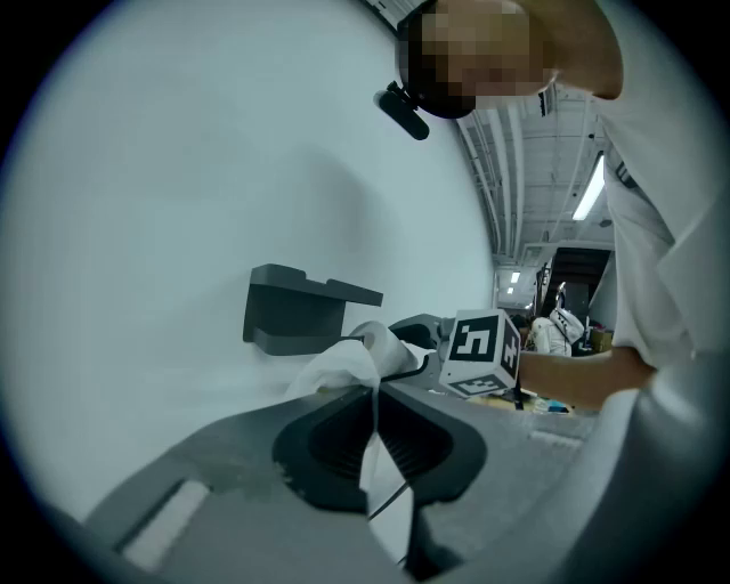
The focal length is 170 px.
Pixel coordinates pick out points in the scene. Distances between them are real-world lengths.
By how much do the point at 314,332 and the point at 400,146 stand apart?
58.6 cm

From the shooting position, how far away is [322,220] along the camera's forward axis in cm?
27.5

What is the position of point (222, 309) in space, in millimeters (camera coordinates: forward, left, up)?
(179, 180, -18)

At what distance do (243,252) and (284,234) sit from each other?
0.212 ft

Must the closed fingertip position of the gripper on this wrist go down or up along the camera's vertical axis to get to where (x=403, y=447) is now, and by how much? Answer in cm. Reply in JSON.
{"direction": "down", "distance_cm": 2.9}

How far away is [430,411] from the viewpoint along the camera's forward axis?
63mm

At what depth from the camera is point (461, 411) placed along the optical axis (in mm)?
60

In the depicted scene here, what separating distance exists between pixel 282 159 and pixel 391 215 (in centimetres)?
29.2

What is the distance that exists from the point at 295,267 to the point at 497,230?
3.138 m

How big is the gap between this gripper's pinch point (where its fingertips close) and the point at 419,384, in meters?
0.133

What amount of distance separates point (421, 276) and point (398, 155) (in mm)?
393

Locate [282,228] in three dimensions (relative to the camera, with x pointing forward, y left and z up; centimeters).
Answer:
(22.6, 12.3, 9.7)

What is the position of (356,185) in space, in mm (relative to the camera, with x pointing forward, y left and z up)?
(323, 22, 230)

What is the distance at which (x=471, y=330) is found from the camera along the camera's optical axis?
0.569 ft

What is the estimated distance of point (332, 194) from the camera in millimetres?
284

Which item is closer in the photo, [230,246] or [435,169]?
[230,246]

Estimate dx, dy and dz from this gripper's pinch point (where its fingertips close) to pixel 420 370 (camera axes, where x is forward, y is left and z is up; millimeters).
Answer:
(108, -64, -49)

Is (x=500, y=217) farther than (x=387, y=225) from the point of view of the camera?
Yes

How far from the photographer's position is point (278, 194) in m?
0.214

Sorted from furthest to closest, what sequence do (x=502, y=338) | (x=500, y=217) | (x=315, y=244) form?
(x=500, y=217) → (x=315, y=244) → (x=502, y=338)

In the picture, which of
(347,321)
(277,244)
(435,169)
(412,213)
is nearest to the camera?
(277,244)

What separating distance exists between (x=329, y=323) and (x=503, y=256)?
3.884 meters

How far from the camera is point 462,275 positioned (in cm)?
101.3

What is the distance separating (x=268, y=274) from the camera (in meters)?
0.143

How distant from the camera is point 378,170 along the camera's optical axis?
0.367 meters

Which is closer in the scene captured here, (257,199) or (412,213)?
(257,199)

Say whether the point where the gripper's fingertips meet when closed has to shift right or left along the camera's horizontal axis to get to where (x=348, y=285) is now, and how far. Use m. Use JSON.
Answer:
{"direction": "left", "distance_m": 0.031}
